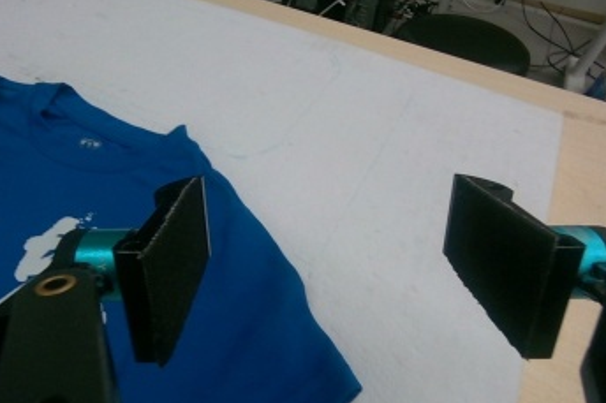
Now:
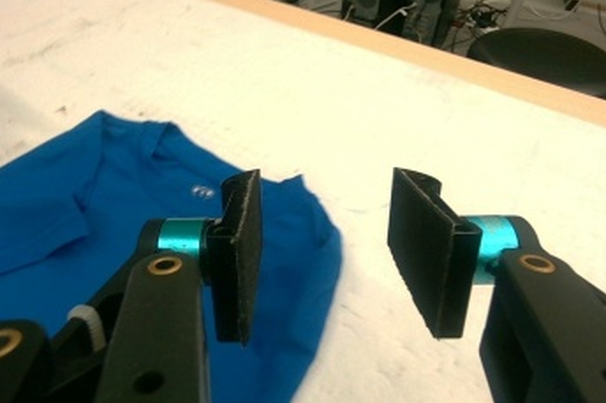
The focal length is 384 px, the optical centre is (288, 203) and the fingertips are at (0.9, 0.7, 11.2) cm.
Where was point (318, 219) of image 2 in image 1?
[199, 163]
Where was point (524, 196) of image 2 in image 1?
[391, 140]
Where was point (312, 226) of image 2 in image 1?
[193, 168]
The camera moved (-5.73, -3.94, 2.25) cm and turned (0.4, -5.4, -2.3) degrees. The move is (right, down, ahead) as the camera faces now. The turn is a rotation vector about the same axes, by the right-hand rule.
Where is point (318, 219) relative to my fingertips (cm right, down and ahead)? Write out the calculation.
Match in image 1: (199, 163)
Lens distortion: small
Corrected for the turn = (199, 163) rotated by (-0.4, 5.4, 2.3) degrees = (238, 164)
Parallax in x = 238 − 318 = -80 px
Pixels from centre = 238 − 288 = -50 px
Depth = (focal length × move right − pixels from centre × move ahead) / parallax = (384 × (-5.73) − (-50) × 2.25) / (-80) = (-2200.32 − (-112.5)) / (-80) = -2087.82 / (-80) = 26.1 cm
Right of the camera = (x − centre x) × depth / focal length = (318 − 288) × 26.1 / 384 = 2.0 cm
Down from the camera = (y − centre y) × depth / focal length = (219 − 203) × 26.1 / 384 = 1.1 cm
Offset = (right, down, depth) − fingertips = (2.0, 1.1, 26.1) − (0.9, 0.7, 11.2) = (1.1, 0.4, 14.9) cm
Is that point where the fingertips would close? no
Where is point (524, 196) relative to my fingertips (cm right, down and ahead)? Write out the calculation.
Match in image 1: (391, 140)
Lens distortion: small
Corrected for the turn = (391, 140) rotated by (-0.4, 5.4, 2.3) degrees = (433, 146)
Parallax in x = 433 − 524 = -91 px
Pixels from centre = 433 − 288 = 145 px
Depth = (focal length × move right − pixels from centre × move ahead) / parallax = (384 × (-5.73) − 145 × 2.25) / (-91) = (-2200.32 − 326.25) / (-91) = -2526.57 / (-91) = 27.8 cm
Right of the camera = (x − centre x) × depth / focal length = (524 − 288) × 27.8 / 384 = 17.1 cm
Down from the camera = (y − centre y) × depth / focal length = (196 − 203) × 27.8 / 384 = -0.5 cm
Offset = (right, down, depth) − fingertips = (17.1, -0.5, 27.8) − (0.9, 0.7, 11.2) = (16.2, -1.2, 16.6) cm
Is that point where the fingertips would close? no
